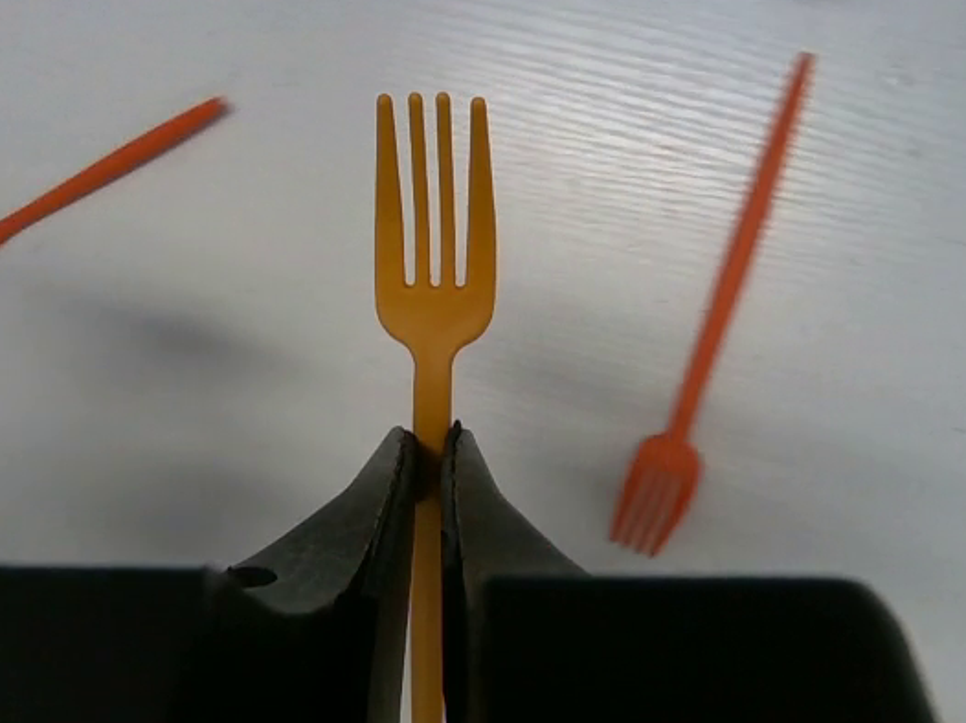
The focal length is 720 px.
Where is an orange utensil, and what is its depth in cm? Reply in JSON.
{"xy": [665, 472], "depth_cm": 25.0}
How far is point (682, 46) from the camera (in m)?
0.241
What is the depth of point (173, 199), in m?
0.295
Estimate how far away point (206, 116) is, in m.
0.285
